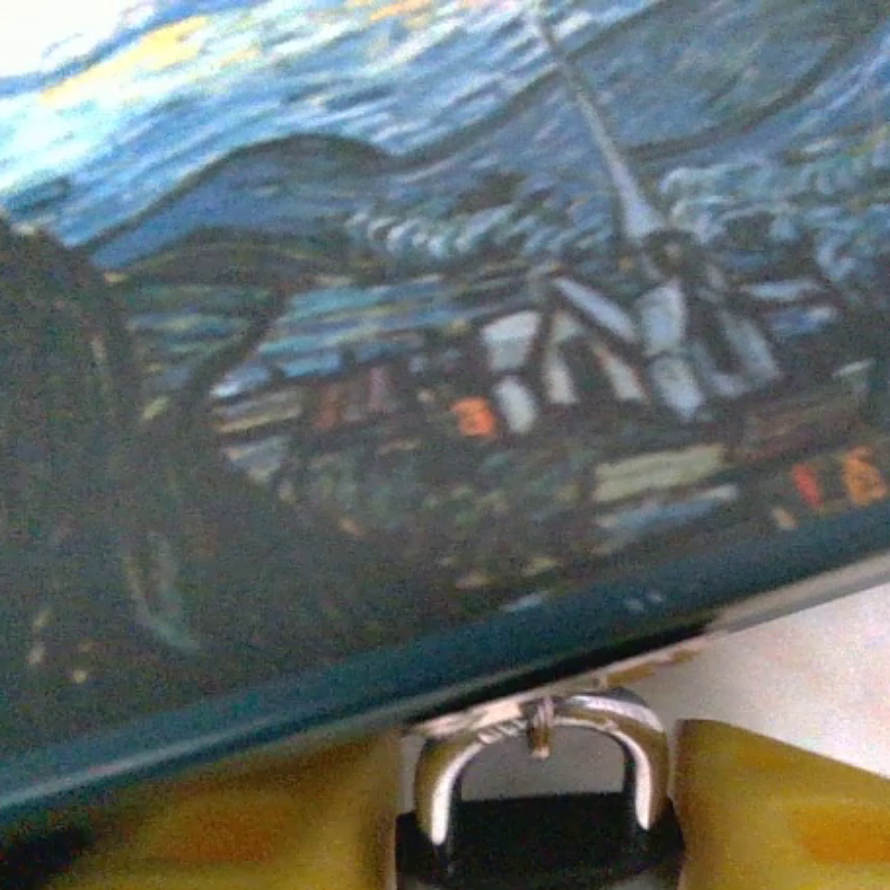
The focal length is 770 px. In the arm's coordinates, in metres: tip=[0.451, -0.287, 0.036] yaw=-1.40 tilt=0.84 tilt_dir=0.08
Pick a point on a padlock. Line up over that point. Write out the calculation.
Padlock: at (574, 865)
Going straight down, the gripper lands at: (535, 756)
Offset right in the picture ≈ 0.003 m
Offset up in the picture ≈ -0.011 m
Picture right, in the arm's axes = (cos(yaw), sin(yaw)) = (cos(-1.40), sin(-1.40)) = (0.170, -0.985)
Picture up, in the arm's axes = (-sin(yaw), cos(yaw)) = (0.985, 0.170)
Move = offset right × picture right + offset up × picture up = 0.003 × (0.170, -0.985) + (-0.011) × (0.985, 0.170) = (-0.010, -0.005) m
Target = tip + move = (0.451, -0.287) + (-0.010, -0.005) = (0.441, -0.292) m
Length of the move = √((-0.010)² + (-0.005)²) = 0.011 m
Already lined up (within 0.02 m)? 0.011 < 0.02, so yes
